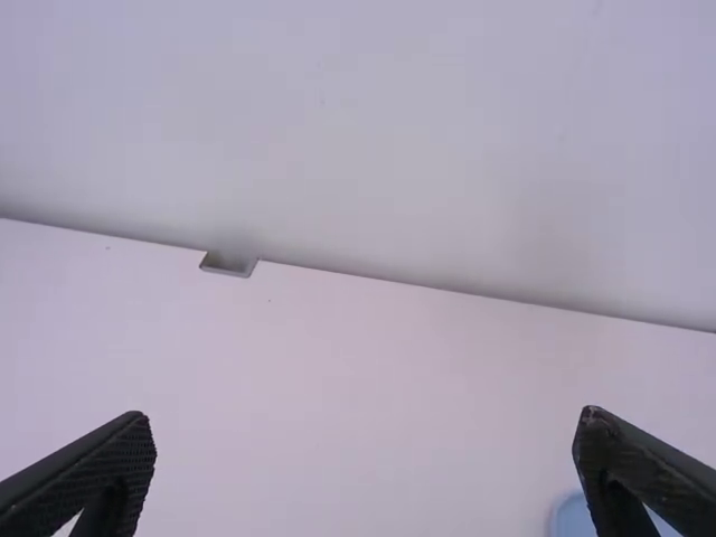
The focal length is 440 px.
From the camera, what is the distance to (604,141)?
0.369 metres

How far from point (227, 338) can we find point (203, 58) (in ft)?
0.877

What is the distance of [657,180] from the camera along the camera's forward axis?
38.3 centimetres

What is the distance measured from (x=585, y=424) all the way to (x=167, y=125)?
0.475 meters

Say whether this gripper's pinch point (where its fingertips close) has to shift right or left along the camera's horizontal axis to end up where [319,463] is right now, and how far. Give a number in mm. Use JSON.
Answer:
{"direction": "left", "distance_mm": 34}

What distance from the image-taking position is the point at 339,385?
417 mm

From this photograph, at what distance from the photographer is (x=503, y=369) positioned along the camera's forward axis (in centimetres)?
43.3

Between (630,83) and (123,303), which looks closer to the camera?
(630,83)

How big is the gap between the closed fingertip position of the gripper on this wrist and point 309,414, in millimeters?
318

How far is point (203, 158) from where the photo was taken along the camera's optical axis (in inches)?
18.59

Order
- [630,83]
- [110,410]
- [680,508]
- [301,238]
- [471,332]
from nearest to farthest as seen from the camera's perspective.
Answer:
[680,508]
[630,83]
[110,410]
[471,332]
[301,238]

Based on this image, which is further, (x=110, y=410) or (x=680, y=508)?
(x=110, y=410)

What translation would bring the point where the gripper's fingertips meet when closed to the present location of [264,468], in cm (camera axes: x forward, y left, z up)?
(26.7, 7.9, -12.6)

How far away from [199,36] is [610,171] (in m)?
0.380

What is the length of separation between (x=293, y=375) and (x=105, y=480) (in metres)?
0.350

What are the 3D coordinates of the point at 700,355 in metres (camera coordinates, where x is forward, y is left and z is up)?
(0.451, -0.355, -0.085)

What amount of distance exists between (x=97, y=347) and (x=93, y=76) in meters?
0.269

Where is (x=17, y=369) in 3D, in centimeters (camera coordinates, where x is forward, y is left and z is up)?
(41.8, 33.0, -9.3)

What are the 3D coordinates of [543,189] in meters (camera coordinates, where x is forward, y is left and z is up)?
(0.413, -0.174, 0.079)

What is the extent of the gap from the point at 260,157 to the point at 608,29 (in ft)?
1.052

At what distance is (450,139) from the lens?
0.398 m

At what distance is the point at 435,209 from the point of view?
0.456 m

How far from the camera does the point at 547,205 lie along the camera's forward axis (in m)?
0.424

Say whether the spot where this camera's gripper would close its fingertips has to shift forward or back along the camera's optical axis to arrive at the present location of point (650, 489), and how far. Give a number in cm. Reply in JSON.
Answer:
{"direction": "back", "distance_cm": 2.5}

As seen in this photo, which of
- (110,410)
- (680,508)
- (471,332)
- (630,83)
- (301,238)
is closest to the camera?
(680,508)

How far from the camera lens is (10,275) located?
502 mm
